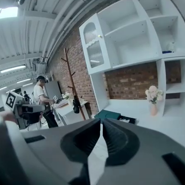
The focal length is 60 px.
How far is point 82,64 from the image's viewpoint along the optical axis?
1.209 m

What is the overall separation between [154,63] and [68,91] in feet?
7.223

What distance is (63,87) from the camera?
2.201m

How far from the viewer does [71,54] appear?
1335 millimetres

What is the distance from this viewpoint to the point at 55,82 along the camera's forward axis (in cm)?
231.2

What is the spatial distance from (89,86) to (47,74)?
255.0cm

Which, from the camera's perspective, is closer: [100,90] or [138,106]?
[138,106]

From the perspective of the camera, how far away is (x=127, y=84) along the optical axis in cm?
75.4

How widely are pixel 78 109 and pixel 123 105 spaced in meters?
0.642

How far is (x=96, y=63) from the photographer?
0.616m

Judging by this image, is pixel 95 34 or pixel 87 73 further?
pixel 87 73

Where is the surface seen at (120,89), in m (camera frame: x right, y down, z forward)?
(0.400, -0.036, 0.855)

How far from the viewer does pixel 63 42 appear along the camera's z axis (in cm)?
143.8

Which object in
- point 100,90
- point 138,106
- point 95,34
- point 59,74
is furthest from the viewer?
point 59,74

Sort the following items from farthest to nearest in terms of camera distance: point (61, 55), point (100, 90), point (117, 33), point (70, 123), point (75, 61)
point (61, 55), point (75, 61), point (70, 123), point (100, 90), point (117, 33)

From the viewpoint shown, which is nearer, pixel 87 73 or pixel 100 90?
pixel 100 90

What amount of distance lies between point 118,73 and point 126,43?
39.6 centimetres

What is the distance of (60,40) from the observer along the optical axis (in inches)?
57.59

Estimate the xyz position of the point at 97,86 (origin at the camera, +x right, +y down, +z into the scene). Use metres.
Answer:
(0.067, -0.073, 0.810)

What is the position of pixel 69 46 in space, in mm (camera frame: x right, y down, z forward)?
(-604, -1107, 1317)

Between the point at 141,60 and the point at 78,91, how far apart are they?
1.476 m

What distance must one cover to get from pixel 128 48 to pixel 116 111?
0.760m

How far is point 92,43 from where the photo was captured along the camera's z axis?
548 millimetres
